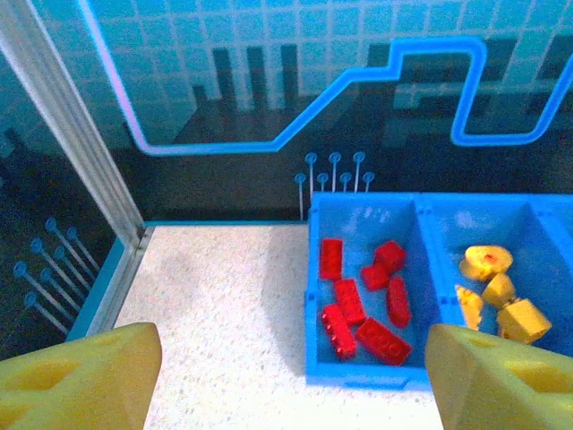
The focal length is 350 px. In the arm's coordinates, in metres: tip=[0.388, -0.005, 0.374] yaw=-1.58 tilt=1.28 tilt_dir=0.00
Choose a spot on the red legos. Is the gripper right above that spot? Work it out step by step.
Red legos: at (349, 302)
Spot straight below the gripper: below the picture
Gap right in the picture: about 0.068 m
Gap up in the picture: about 0.220 m
Picture right, in the arm's axes = (cos(yaw), sin(yaw)) = (cos(-1.58), sin(-1.58)) = (-0.009, -1.000)
Picture up, in the arm's axes = (-sin(yaw), cos(yaw)) = (1.000, -0.009)
Move = gap right * picture right + gap up * picture up = 0.068 * (-0.009, -1.000) + 0.220 * (1.000, -0.009) = (0.219, -0.070) m
New position = tip + move = (0.388, -0.005) + (0.219, -0.070) = (0.607, -0.075) m
Distance to move = sqrt(0.219^2 + (-0.070)^2) = 0.230 m
Lined up (within 0.02 m)? 0.230 >= 0.02, so no
